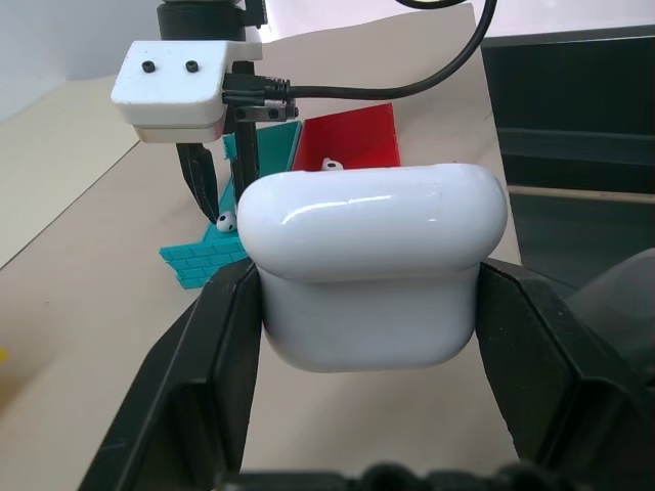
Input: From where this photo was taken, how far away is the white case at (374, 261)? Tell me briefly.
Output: I'd estimate 7.5cm.
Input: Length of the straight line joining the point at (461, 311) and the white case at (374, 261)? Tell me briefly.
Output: approx 2.6cm
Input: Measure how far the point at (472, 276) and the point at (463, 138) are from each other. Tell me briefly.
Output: Around 24.8cm.
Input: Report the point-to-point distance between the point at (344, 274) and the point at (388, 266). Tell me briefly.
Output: approx 0.8cm
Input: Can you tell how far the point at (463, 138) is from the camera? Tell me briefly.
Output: 30.6cm from the camera.
